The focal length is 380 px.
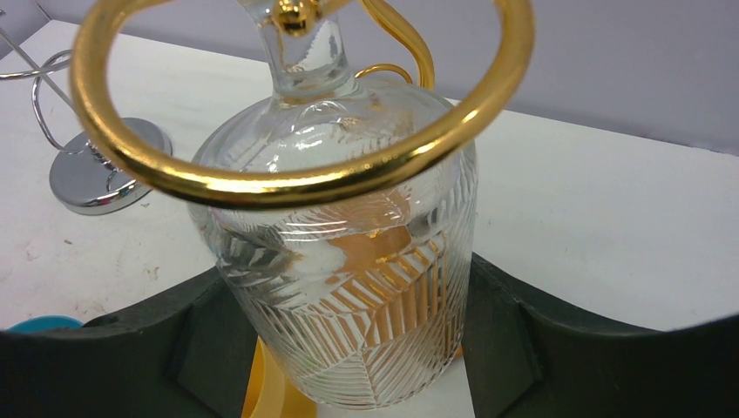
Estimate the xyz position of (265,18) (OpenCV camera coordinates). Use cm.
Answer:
(-2.1, -3.9, 7.8)

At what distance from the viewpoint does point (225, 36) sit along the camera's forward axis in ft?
1.917

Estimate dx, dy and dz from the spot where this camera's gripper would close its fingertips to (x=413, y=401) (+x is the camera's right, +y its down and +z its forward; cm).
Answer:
(4.3, 14.6, 16.9)

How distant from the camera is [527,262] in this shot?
378mm

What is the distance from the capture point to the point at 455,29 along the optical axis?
1.451ft

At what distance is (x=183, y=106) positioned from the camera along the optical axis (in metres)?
0.546

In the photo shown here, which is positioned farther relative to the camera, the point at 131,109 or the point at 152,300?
the point at 131,109

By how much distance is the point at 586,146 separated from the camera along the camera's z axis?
449mm

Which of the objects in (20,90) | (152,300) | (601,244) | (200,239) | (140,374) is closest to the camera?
(140,374)

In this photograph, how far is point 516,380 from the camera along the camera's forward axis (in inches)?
3.37

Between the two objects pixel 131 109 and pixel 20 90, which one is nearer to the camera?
pixel 131 109

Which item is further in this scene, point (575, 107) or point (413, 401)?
point (575, 107)

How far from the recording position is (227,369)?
0.104 metres

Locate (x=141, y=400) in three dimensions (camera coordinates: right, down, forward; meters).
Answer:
(-0.039, 0.033, 0.065)

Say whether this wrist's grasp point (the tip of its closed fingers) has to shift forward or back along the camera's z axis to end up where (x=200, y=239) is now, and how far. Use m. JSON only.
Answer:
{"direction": "forward", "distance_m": 0.273}

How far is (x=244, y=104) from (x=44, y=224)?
28.6 cm

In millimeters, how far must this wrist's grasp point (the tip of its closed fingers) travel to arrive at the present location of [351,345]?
52

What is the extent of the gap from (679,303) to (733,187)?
16.5cm

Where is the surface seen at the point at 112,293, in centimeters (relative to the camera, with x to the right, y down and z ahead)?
(-26.8, 9.0, 39.5)

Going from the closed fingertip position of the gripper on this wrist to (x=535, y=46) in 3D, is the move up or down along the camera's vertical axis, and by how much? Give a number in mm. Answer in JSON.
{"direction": "up", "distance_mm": 202}

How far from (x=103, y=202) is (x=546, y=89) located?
1.820ft

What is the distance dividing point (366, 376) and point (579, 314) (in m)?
0.061

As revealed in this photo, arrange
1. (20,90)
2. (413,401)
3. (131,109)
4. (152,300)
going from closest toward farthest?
1. (152,300)
2. (413,401)
3. (131,109)
4. (20,90)

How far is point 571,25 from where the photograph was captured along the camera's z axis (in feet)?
1.285

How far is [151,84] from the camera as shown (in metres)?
0.577

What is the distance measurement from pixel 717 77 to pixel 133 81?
753 millimetres

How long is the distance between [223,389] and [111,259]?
402 millimetres
